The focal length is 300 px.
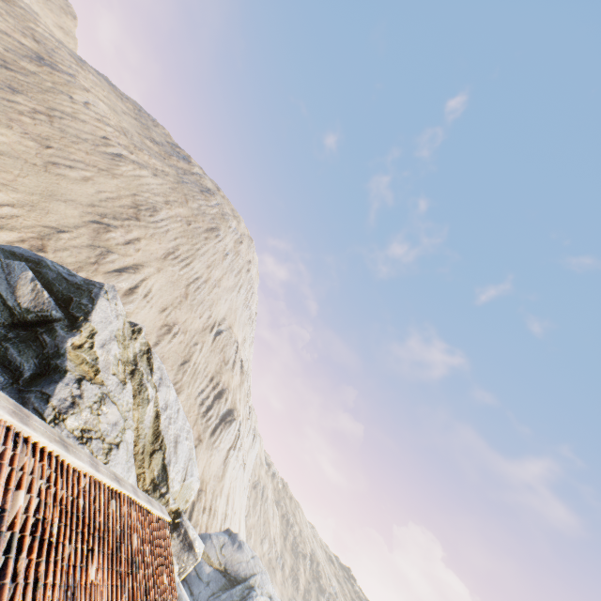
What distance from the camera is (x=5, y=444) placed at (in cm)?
354

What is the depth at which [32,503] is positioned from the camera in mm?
3682

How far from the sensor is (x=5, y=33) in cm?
3572

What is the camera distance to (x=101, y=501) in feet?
17.7

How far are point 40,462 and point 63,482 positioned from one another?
60 cm

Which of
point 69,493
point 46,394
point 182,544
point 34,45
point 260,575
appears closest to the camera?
point 69,493

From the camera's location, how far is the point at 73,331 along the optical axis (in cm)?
1292

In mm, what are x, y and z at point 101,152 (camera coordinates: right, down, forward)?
(-26479, -19718, 40062)

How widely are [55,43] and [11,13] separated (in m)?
5.84

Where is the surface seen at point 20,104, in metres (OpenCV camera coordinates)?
(-28.84, -20.15, 30.92)

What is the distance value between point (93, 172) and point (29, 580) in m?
44.0

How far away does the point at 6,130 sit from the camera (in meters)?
27.7

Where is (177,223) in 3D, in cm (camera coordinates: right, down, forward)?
(-2046, -1283, 4978)

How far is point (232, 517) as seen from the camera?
40406 millimetres

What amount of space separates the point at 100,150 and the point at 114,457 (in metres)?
43.2

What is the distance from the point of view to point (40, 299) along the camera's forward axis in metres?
12.6

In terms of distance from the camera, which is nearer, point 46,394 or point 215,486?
point 46,394

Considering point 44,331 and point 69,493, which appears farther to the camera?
point 44,331

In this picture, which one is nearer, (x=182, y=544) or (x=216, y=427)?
(x=182, y=544)

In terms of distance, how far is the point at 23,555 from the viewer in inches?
131

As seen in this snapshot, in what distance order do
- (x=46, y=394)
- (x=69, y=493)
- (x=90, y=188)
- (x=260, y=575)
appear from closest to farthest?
1. (x=69, y=493)
2. (x=46, y=394)
3. (x=260, y=575)
4. (x=90, y=188)

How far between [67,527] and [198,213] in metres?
61.2

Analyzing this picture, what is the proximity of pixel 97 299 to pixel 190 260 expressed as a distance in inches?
1454
